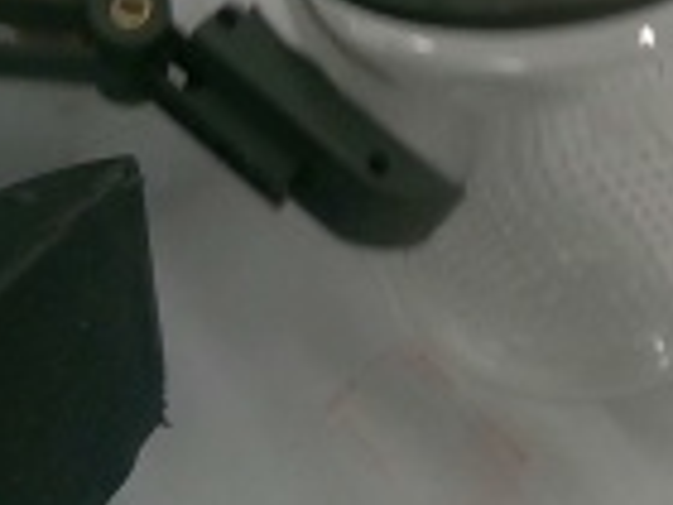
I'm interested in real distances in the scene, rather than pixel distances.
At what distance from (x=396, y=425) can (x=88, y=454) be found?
0.162m

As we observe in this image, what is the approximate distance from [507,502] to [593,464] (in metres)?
0.020

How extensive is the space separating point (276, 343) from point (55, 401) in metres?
0.185

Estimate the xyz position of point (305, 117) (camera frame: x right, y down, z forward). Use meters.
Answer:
(-0.004, -0.017, 0.137)

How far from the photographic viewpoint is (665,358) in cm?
22.9

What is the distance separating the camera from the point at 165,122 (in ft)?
1.044

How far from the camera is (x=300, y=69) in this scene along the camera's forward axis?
0.138 meters

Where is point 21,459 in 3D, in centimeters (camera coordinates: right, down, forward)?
(-2.0, 1.3, 7.7)

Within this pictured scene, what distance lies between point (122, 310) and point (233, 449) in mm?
168

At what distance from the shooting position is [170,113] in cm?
14.6

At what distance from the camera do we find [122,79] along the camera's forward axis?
0.141m

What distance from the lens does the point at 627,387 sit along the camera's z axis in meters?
0.230

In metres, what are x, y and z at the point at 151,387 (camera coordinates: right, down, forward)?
(-0.015, 0.011, 0.094)

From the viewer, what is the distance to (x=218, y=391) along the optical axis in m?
0.262

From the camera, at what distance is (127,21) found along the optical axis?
5.43 inches

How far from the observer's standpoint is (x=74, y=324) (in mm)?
83
